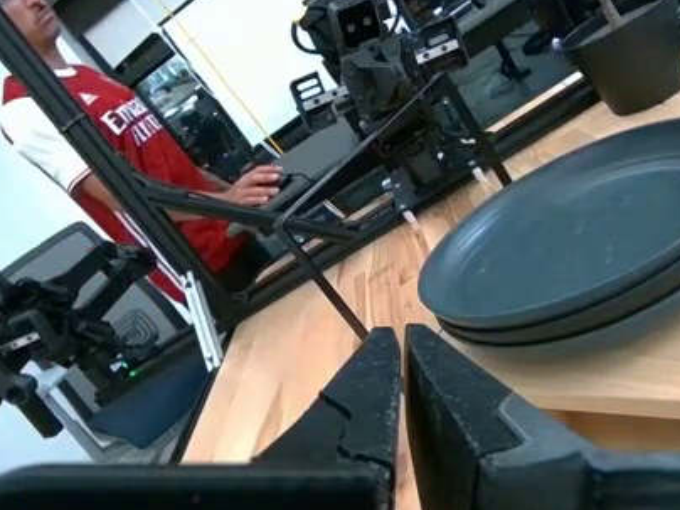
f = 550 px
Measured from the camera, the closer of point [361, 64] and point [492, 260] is point [492, 260].
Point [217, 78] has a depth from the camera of 356.9 centimetres.
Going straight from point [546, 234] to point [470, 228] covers 6.0 centimetres.
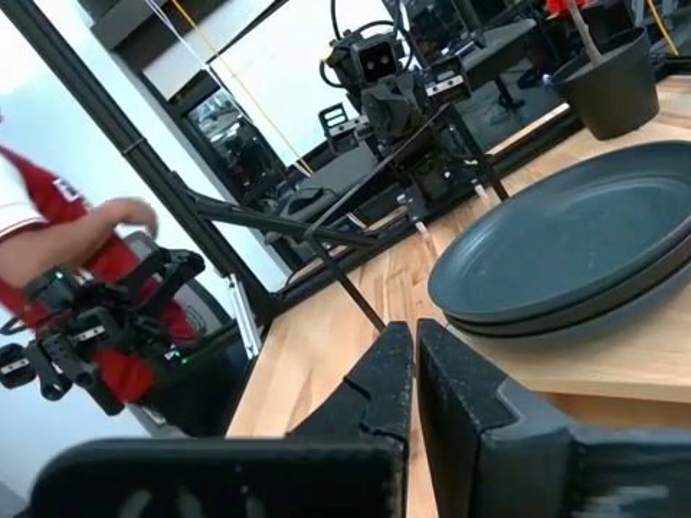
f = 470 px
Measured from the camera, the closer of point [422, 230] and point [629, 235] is point [629, 235].
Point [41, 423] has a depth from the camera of 280.7 centimetres.
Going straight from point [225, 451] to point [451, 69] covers 60.0 centimetres.
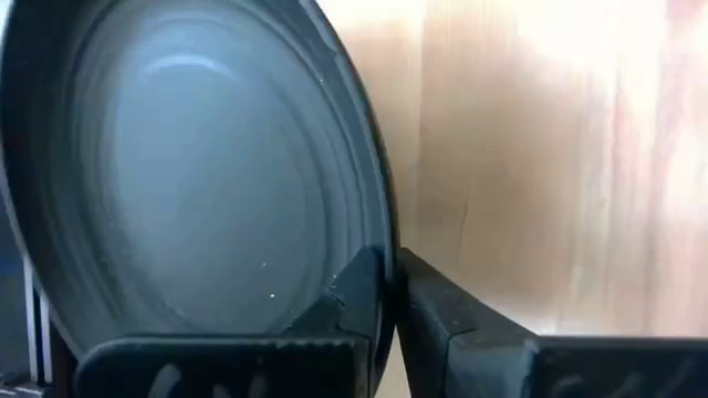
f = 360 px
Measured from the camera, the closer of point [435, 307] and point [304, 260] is point [435, 307].
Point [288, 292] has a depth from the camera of 13.9 centimetres.
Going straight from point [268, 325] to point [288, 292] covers 1.8 centimetres.
